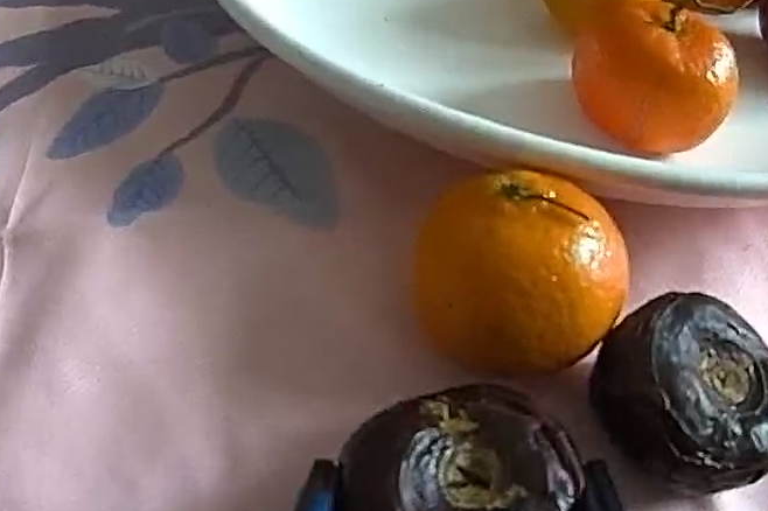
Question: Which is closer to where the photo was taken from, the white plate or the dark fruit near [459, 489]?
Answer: the dark fruit

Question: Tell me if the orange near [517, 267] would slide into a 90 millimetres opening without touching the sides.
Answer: yes

